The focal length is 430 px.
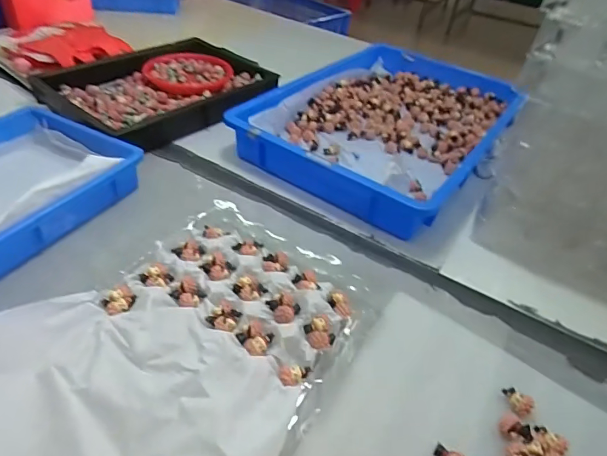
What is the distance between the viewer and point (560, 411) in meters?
0.431

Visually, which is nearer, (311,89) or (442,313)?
(442,313)

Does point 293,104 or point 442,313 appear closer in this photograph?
point 442,313

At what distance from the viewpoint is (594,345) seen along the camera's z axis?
521 millimetres

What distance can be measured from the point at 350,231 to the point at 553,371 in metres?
0.308

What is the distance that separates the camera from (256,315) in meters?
0.456

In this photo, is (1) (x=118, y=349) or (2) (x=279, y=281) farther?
(2) (x=279, y=281)

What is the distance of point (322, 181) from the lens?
67.0 centimetres

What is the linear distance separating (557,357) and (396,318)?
0.188 m

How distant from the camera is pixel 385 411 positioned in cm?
44.3

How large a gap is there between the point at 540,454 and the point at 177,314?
369mm

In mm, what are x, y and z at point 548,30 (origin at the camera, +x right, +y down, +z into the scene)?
(294, -236, 513)

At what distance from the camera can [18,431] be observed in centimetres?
33.8

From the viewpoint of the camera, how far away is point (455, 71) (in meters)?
1.007

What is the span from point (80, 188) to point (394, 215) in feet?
1.386

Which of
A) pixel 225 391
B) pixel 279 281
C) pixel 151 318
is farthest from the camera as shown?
pixel 279 281

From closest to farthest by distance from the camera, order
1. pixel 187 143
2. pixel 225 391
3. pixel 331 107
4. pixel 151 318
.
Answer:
1. pixel 225 391
2. pixel 151 318
3. pixel 187 143
4. pixel 331 107

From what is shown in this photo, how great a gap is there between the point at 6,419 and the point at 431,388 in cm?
39.7

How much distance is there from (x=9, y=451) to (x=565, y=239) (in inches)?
25.03

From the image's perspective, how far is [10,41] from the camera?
0.983 meters

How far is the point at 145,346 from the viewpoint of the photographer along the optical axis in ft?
1.347

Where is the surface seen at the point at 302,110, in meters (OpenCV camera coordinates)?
(-0.002, -0.235, 0.861)

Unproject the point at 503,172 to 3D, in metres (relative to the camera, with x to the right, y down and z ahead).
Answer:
(0.278, -0.077, 0.595)
